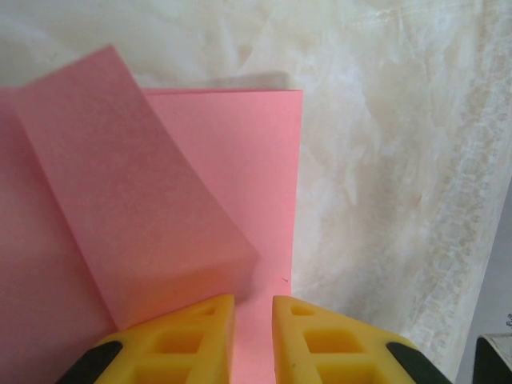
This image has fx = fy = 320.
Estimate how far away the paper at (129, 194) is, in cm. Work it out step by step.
Actual span ≈ 3.2 cm
Opposite edges: (68, 224), (190, 166)
Apparent span = sqrt((190 - 68)^2 + (224 - 166)^2) = 135 px
Distance from the camera = focal length * actual span / apparent span = 320 * 3.2 / 135 = 7.6 cm
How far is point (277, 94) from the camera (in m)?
0.089
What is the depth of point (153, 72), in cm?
6.5
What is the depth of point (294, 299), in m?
0.085
